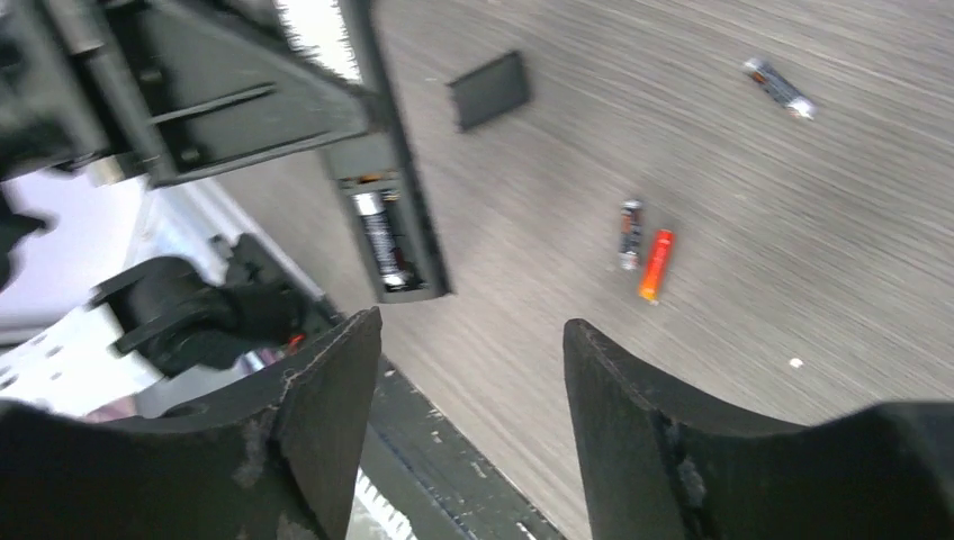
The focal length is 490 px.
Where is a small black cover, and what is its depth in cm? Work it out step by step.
Pixel: (492, 90)
Edge pixels: (456, 108), (526, 73)
Size in pixels = sqrt((526 - 456)**2 + (108 - 73)**2) = 78 px
Real size ~ 5.8 cm
Distance from the camera = focal length * real size / size in pixels = 490 * 5.8 / 78 = 36.4 cm
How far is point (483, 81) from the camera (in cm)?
35.2
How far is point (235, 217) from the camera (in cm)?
51.8
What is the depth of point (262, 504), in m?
0.069
